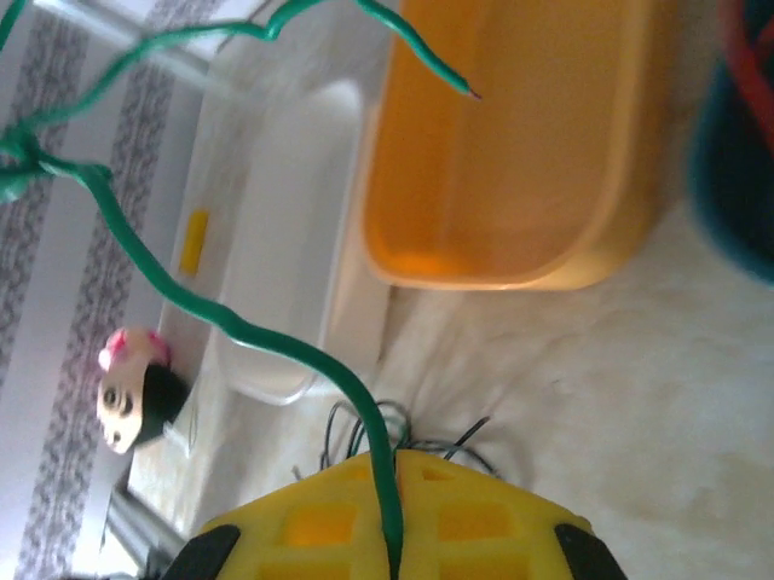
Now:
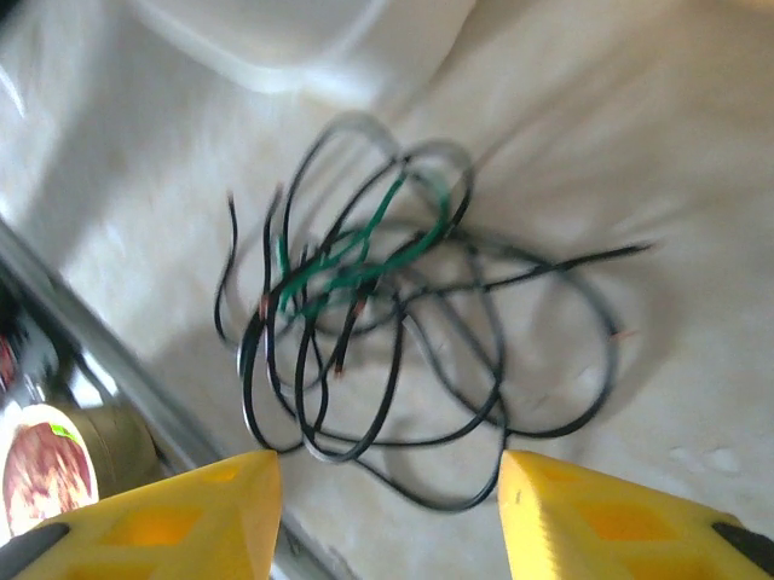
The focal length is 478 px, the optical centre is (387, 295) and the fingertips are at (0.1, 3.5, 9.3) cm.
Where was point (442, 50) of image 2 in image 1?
[375, 351]
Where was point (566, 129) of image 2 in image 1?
[443, 370]
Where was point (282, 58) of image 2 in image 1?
[306, 380]
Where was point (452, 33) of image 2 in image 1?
[377, 341]
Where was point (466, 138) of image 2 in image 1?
[401, 393]
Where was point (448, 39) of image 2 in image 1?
[376, 345]
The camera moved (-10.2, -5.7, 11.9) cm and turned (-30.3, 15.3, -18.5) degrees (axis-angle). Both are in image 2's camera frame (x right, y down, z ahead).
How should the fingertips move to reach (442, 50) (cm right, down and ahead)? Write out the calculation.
Same point in image 1: (375, 351)
Lens distortion: small
Corrected for the turn = (375, 351) rotated by (30.3, -15.3, 18.5) degrees = (261, 54)
Disparity in x = 261 - 442 = -181 px
Pixels from centre = 261 - 387 = -126 px
Depth = (focal length * move right - pixels from centre * move ahead) / disparity = (478 * (-10.2) - (-126) * 11.9) / (-181) = (-4875.6 - (-1499.4)) / (-181) = -3376.2 / (-181) = 18.7 cm
Right of the camera = (x - centre x) * depth / focal length = (442 - 387) * 18.7 / 478 = 2.2 cm
Down from the camera = (y - centre y) * depth / focal length = (50 - 295) * 18.7 / 478 = -9.6 cm
Offset = (right, down, depth) - fingertips = (2.2, -9.6, 18.7) - (0.1, 3.5, 9.3) = (2.1, -13.1, 9.4) cm
If I closed now, would that point be between the fingertips? no
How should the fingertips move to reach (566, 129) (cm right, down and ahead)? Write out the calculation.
Same point in image 1: (443, 370)
Lens distortion: small
Corrected for the turn = (443, 370) rotated by (30.3, -15.3, 18.5) degrees = (328, 104)
Disparity in x = 328 - 566 = -238 px
Pixels from centre = 328 - 387 = -59 px
Depth = (focal length * move right - pixels from centre * move ahead) / disparity = (478 * (-10.2) - (-59) * 11.9) / (-238) = (-4875.6 - (-702.1)) / (-238) = -4173.5 / (-238) = 17.5 cm
Right of the camera = (x - centre x) * depth / focal length = (566 - 387) * 17.5 / 478 = 6.6 cm
Down from the camera = (y - centre y) * depth / focal length = (129 - 295) * 17.5 / 478 = -6.1 cm
Offset = (right, down, depth) - fingertips = (6.6, -6.1, 17.5) - (0.1, 3.5, 9.3) = (6.5, -9.6, 8.2) cm
If I closed now, would that point be between the fingertips? no
